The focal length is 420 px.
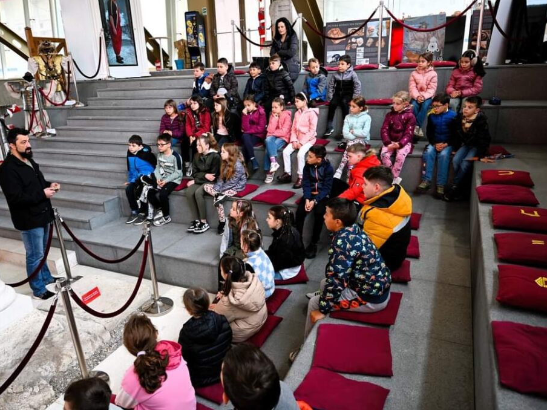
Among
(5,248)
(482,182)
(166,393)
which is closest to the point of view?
(166,393)

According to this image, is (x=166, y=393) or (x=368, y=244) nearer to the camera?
(x=166, y=393)

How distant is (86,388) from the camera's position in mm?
2014

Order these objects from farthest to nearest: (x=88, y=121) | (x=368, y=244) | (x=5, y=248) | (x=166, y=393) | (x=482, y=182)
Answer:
(x=88, y=121) > (x=5, y=248) > (x=482, y=182) > (x=368, y=244) > (x=166, y=393)

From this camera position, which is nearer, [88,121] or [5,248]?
[5,248]

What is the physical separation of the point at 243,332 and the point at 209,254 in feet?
5.67

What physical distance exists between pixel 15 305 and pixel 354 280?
3310 mm

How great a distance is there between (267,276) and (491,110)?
4579 mm

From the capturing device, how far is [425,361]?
9.01 feet

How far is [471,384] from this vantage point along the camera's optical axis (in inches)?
101

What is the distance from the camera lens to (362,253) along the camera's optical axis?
2938mm

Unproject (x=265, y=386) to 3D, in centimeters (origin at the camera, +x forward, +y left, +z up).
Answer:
(155, 3, -68)

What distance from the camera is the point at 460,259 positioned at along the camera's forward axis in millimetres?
4171

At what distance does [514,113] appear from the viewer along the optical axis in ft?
20.6

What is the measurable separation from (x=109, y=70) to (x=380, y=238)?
352 inches

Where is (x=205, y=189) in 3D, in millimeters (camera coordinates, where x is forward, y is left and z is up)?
(5785, 953, 215)

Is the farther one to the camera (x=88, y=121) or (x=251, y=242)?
(x=88, y=121)

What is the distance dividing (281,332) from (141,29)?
947cm

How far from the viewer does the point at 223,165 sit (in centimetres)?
573

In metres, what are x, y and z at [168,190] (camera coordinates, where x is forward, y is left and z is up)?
(6.05, 1.54, 0.21)

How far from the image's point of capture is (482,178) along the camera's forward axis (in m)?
4.72

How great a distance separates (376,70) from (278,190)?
3.39 meters

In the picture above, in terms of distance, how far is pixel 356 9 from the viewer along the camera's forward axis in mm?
13279
